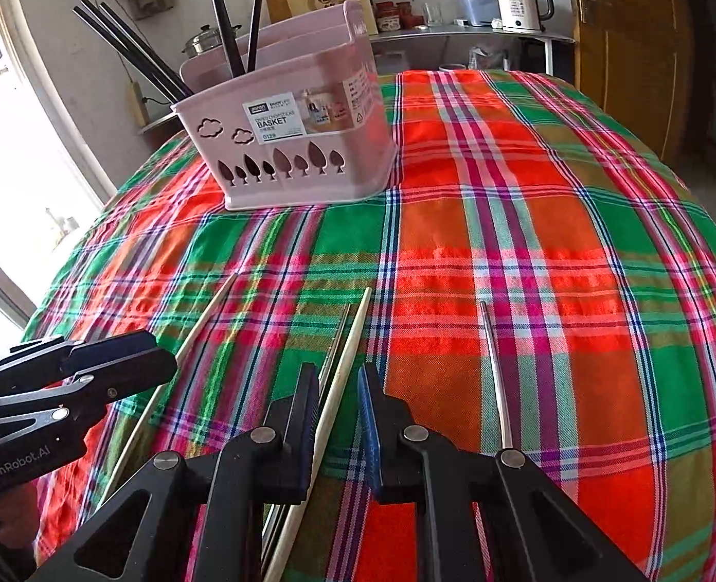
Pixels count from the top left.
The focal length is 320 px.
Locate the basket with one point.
column 297, row 154
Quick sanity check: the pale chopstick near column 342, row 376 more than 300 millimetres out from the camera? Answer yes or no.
no
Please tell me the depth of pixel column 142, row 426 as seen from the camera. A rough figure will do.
137 millimetres
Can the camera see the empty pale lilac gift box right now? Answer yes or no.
no
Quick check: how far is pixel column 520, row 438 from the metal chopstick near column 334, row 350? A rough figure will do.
93 millimetres
